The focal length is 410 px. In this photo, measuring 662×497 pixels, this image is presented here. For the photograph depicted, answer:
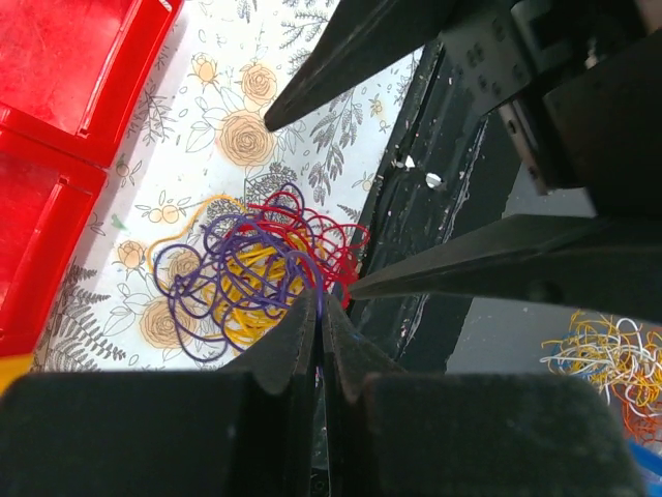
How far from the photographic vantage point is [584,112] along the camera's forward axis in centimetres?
10.5

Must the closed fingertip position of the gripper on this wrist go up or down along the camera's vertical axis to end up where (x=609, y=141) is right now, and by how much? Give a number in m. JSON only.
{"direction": "up", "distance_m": 0.046}

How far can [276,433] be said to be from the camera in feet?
0.162

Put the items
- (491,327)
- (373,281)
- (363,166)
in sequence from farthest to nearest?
(491,327) → (363,166) → (373,281)

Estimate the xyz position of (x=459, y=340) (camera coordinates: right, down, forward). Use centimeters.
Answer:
(13.4, 8.6, 39.5)

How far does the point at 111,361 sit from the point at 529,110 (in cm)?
29.7

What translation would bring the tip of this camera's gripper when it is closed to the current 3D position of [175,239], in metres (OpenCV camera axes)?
(-0.105, -0.027, 0.142)

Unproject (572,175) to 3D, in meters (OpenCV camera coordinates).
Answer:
(0.094, -0.029, 0.151)

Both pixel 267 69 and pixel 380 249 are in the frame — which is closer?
pixel 267 69

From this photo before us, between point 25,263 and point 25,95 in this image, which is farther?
point 25,95

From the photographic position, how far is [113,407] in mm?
32

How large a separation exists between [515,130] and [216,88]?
21.1cm

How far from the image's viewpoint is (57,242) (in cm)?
23.4

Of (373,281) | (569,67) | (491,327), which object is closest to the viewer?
(569,67)

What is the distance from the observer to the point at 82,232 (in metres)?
0.244

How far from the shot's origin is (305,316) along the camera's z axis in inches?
4.42

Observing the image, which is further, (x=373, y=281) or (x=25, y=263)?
(x=25, y=263)

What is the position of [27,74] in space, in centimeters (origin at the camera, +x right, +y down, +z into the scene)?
(-18.2, -10.9, 24.6)

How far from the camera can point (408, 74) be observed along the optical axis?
33.7 centimetres

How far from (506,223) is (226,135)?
8.35 inches

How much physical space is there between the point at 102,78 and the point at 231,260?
142 millimetres

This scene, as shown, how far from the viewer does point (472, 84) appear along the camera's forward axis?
0.511 feet

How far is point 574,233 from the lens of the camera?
110 millimetres

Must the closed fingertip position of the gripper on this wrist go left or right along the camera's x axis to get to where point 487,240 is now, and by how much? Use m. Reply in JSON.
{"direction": "right", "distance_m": 0.059}

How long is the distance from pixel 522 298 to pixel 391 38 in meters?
0.094

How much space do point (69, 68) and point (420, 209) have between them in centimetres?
28.1

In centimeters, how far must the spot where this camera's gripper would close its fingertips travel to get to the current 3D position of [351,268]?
19.8
